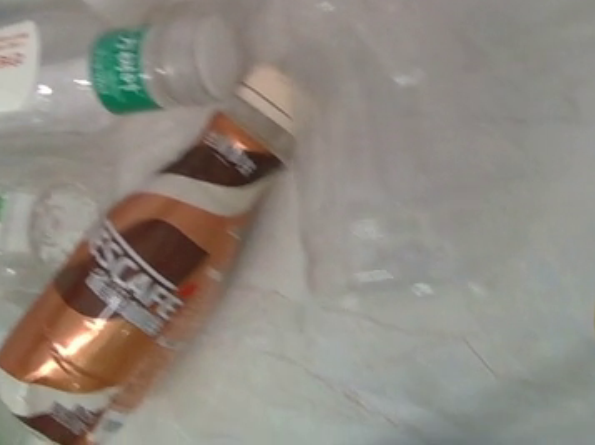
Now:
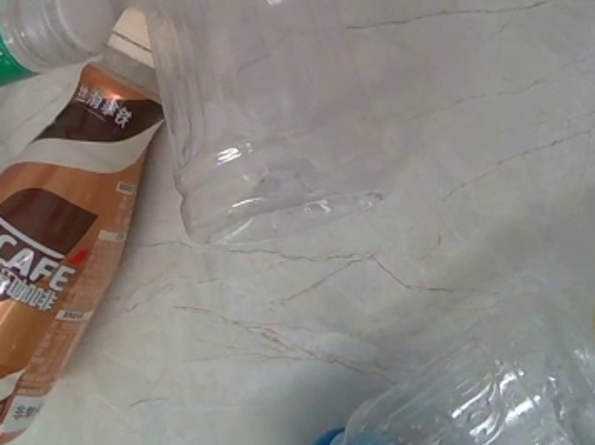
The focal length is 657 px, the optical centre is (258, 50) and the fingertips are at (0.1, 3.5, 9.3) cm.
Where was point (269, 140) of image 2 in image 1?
[390, 214]
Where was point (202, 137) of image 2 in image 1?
[334, 201]
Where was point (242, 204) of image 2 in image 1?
[360, 269]
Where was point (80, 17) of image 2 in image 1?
[217, 65]
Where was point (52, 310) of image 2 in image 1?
[155, 335]
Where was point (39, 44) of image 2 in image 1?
[174, 84]
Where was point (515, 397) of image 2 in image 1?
out of view
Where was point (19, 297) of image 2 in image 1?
[128, 317]
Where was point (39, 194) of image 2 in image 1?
[161, 225]
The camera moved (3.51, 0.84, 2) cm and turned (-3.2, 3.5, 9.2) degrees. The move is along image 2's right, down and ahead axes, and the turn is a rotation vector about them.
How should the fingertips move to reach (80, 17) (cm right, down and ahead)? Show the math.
Match in image 1: (217, 65)
Lens distortion: small
Without the rotation = (217, 65) rotated by (3.2, -3.5, -9.2) degrees = (177, 38)
Parallax in x = 177 − 80 = 97 px
Pixels from centre = 177 − 258 = -81 px
Depth = (focal length × move right − pixels from centre × move ahead) / parallax = (657 × 3.51 − (-81) × 2) / 97 = (2306.07 − (-162)) / 97 = 2468.07 / 97 = 25.4 cm
Right of the camera = (x − centre x) × depth / focal length = (80 − 258) × 25.4 / 657 = -6.9 cm
Down from the camera = (y − centre y) × depth / focal length = (17 − 50) × 25.4 / 657 = -1.3 cm
Offset = (right, down, depth) − fingertips = (-6.9, -1.3, 25.4) − (0.1, 3.5, 9.3) = (-7.0, -4.8, 16.1) cm
Would closing now pinch that exact spot? no
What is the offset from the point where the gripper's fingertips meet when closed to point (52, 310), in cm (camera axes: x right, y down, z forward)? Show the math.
Match in image 1: (155, 335)
Lens distortion: small
Without the rotation = (155, 335) rotated by (3.2, -3.5, -9.2) degrees = (160, 311)
Parallax in x = 160 − 52 = 108 px
Pixels from centre = 160 − 258 = -98 px
Depth = (focal length × move right − pixels from centre × move ahead) / parallax = (657 × 3.51 − (-98) × 2) / 108 = (2306.07 − (-196)) / 108 = 2502.07 / 108 = 23.2 cm
Right of the camera = (x − centre x) × depth / focal length = (52 − 258) × 23.2 / 657 = -7.3 cm
Down from the camera = (y − centre y) × depth / focal length = (310 − 50) × 23.2 / 657 = 9.2 cm
Offset = (right, down, depth) − fingertips = (-7.3, 9.2, 23.2) − (0.1, 3.5, 9.3) = (-7.4, 5.7, 13.9) cm
Would closing now pinch that exact spot? no
